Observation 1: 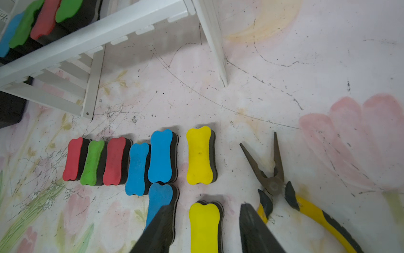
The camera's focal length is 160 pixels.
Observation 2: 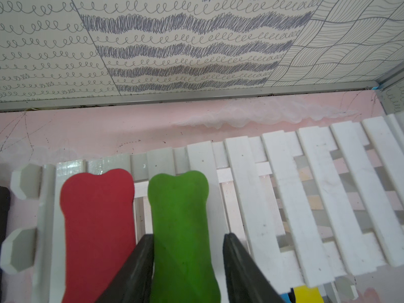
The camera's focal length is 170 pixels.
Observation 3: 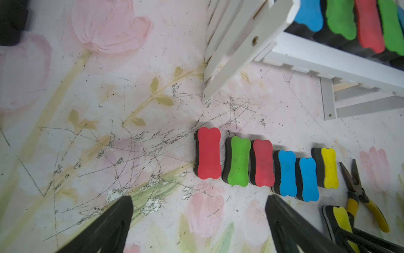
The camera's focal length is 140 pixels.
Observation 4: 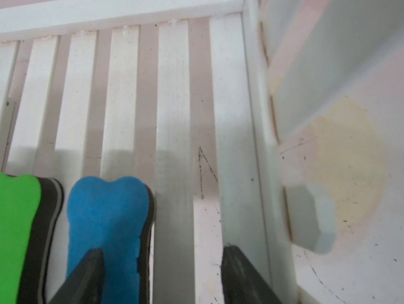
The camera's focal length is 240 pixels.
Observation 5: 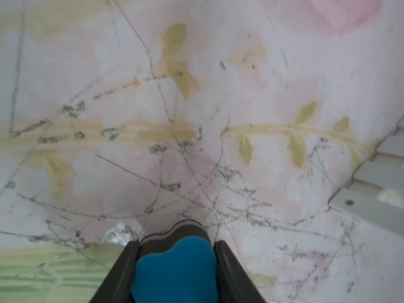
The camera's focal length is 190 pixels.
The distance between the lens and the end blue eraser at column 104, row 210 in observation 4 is 9 cm.
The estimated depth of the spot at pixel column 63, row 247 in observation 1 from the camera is 28 cm.
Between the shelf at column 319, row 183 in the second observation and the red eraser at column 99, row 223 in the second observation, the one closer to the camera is the red eraser.
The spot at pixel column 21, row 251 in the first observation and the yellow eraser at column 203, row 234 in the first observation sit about 37 cm from each other.
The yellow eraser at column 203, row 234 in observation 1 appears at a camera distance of 19 cm.
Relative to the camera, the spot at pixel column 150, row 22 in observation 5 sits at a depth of 9 cm.
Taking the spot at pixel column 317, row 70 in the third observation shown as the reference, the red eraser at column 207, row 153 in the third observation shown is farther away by 8 cm.
